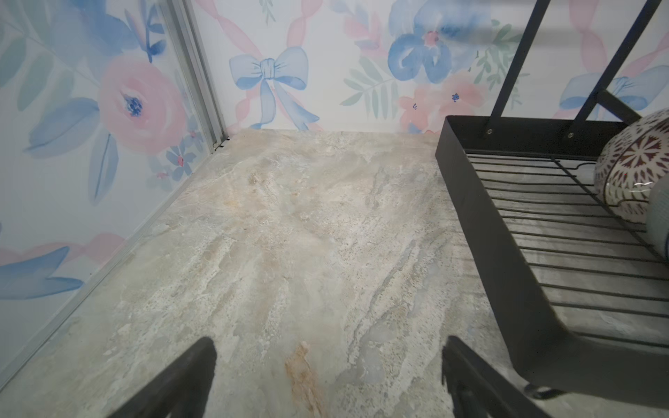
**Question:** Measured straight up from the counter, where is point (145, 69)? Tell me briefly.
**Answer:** Measured up from the counter, point (145, 69) is at 115 millimetres.

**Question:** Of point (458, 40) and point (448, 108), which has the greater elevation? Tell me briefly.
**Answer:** The one that's higher is point (458, 40).

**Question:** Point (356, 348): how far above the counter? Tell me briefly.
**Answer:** Point (356, 348) is 0 millimetres above the counter.

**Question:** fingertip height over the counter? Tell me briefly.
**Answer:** The fingertips are 82 millimetres off the counter.

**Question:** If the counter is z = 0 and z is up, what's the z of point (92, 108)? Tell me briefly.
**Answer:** Point (92, 108) is 96 millimetres above the counter.

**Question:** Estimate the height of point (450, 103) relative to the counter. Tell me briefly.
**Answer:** Point (450, 103) is 47 millimetres above the counter.

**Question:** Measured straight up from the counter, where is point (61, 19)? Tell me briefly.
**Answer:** Point (61, 19) is 171 millimetres above the counter.

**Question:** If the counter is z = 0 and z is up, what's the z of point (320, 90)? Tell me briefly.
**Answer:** Relative to the counter, the height of point (320, 90) is 64 millimetres.

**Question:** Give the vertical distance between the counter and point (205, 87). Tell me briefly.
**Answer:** Point (205, 87) is 73 millimetres above the counter.

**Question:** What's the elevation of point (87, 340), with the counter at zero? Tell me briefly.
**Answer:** Point (87, 340) is 0 millimetres above the counter.

